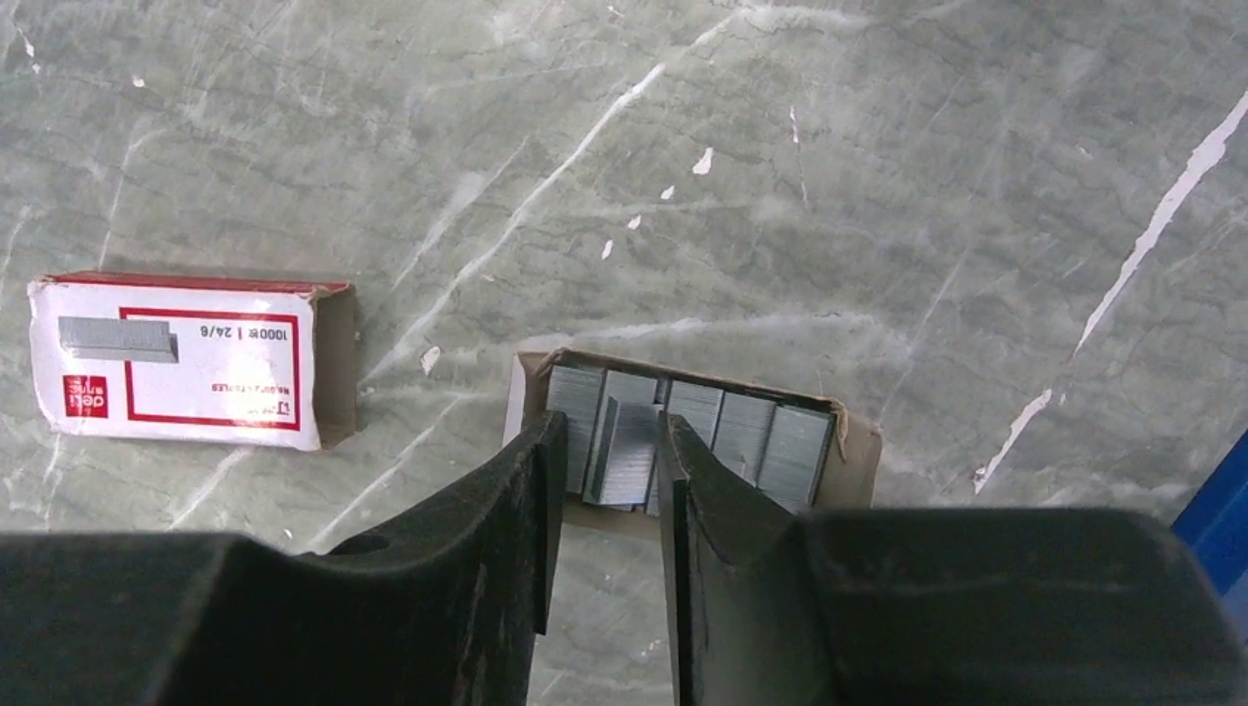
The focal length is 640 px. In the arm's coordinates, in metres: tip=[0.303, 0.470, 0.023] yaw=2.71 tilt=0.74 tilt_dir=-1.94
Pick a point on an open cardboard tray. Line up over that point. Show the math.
Open cardboard tray: at (738, 427)
Where the gripper would land: (611, 428)
Offset right in the picture ~ 0.030 m
Offset up in the picture ~ 0.000 m
Picture right, in the arm's axes = (cos(yaw), sin(yaw)) = (cos(2.71), sin(2.71)) = (-0.908, 0.418)
Picture up, in the arm's axes = (-sin(yaw), cos(yaw)) = (-0.418, -0.908)
Move = offset right * picture right + offset up * picture up = 0.030 * (-0.908, 0.418) + 0.000 * (-0.418, -0.908) = (-0.027, 0.013) m
Goal = tip + move = (0.303, 0.470) + (-0.027, 0.013) = (0.276, 0.483) m
Distance to move = sqrt((-0.027)**2 + 0.013**2) = 0.030 m
Lined up before the move (within 0.02 m)? 0.030 >= 0.02, so no
